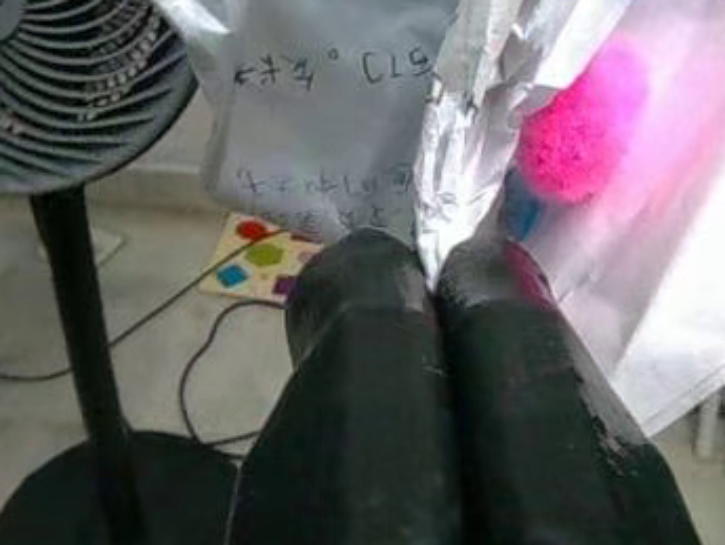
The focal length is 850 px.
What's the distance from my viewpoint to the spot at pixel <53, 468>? 39 inches
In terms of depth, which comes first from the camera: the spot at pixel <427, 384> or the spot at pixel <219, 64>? the spot at pixel <427, 384>
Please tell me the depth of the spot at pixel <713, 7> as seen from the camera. 5 inches
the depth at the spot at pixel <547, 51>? 4 inches
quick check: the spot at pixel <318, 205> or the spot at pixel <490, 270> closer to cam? the spot at pixel <490, 270>
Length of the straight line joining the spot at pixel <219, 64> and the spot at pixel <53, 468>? 37 inches
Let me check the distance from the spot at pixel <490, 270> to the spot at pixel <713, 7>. 2 inches
